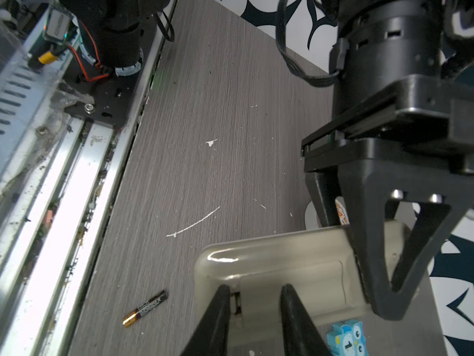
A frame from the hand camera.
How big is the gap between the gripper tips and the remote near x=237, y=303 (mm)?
11
